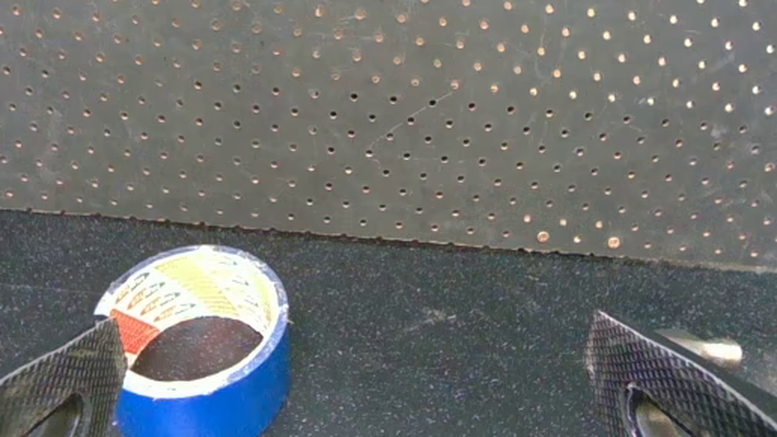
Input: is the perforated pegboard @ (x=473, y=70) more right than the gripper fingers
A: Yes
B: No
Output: A
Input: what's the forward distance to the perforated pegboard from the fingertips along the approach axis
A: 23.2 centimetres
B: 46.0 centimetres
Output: A
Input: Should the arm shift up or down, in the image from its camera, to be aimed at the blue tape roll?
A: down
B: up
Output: A
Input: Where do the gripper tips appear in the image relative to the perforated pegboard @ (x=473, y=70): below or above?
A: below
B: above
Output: A
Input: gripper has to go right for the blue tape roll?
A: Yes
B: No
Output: B
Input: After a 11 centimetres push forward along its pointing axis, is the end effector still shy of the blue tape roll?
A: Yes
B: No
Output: B
